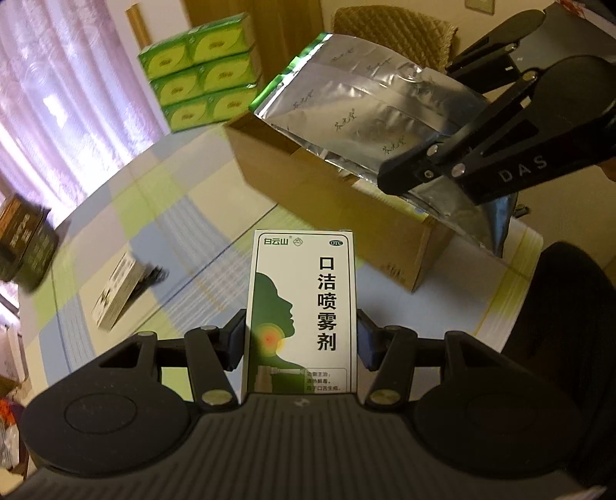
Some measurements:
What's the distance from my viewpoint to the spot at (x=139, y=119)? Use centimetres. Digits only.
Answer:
125.1
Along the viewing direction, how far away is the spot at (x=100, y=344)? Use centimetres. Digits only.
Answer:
34.9
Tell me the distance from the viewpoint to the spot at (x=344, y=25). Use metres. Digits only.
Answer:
0.721
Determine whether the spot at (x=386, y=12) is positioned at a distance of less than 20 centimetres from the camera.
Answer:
no
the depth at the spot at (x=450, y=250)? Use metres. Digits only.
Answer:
0.354
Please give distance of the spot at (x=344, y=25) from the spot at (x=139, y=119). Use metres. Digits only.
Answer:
1.135
